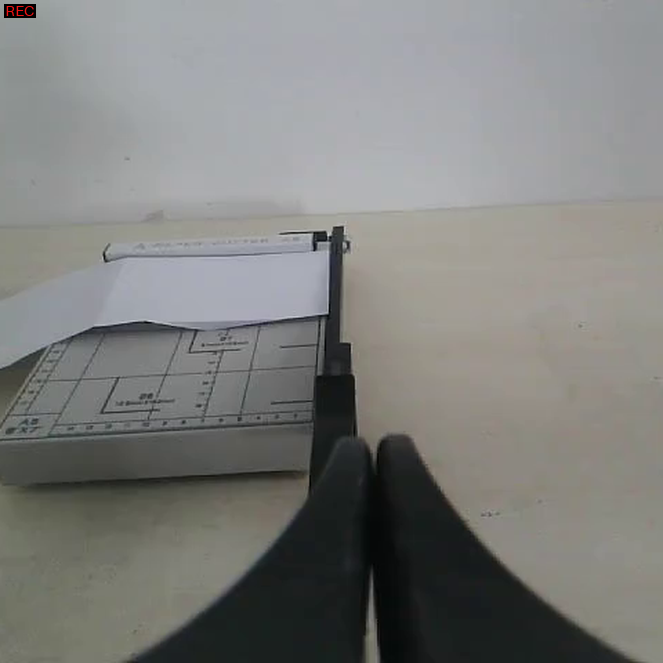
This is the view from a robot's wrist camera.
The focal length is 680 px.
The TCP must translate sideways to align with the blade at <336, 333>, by 2.1 centimeters left.
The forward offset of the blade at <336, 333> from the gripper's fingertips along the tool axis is 30.8 centimeters.
